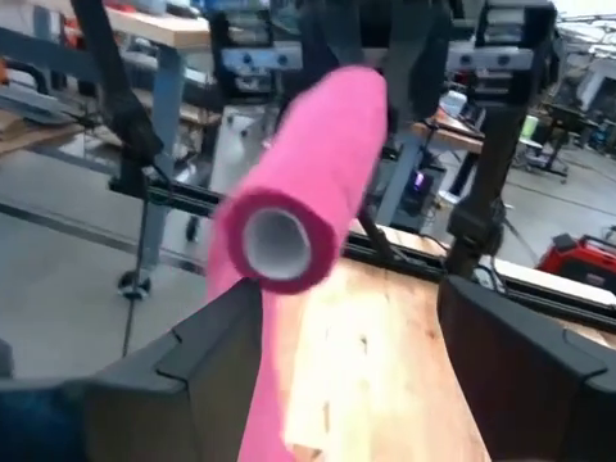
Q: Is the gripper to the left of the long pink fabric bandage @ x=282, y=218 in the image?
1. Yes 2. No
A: 2
